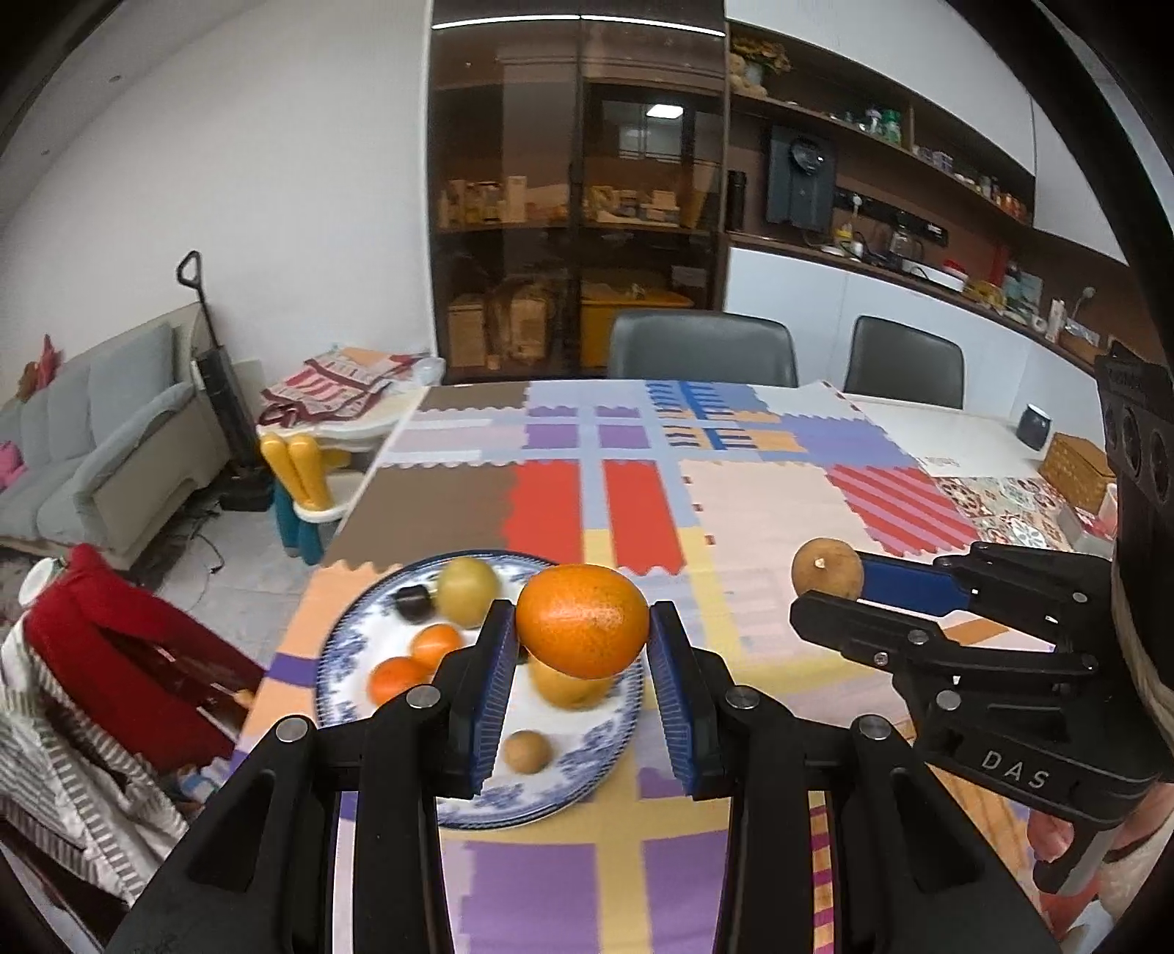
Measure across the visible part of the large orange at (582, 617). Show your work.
True size ≈ 3.1 cm
Edge pixels: (582, 564), (582, 680)
Apparent size = 680 − 564 = 116 px
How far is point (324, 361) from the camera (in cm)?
139.5
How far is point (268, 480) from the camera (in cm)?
161.0
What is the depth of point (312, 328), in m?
1.48
